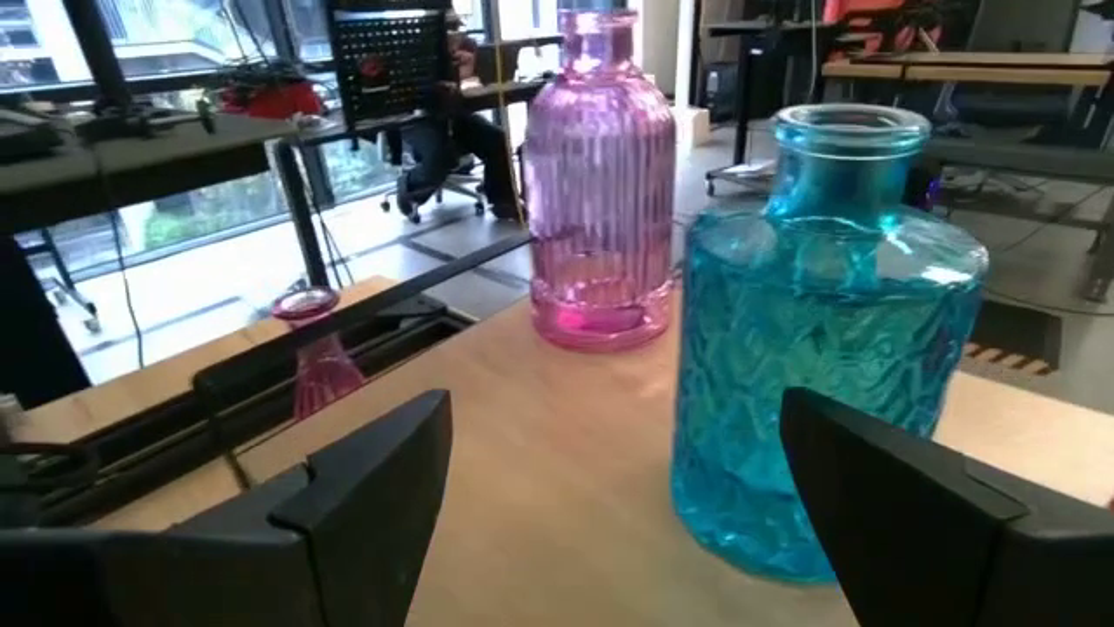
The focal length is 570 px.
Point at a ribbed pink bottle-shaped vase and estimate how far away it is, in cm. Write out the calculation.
Pixel: (601, 131)
Edge pixels: (526, 175), (674, 175)
Span in pixels = 674 − 526 = 148 px
Actual span ≈ 5.9 cm
Depth = focal length × actual span / span in pixels = 570 × 5.9 / 148 = 22.7 cm
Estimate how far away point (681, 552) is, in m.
0.152
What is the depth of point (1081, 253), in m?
2.551
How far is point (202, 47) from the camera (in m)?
2.795
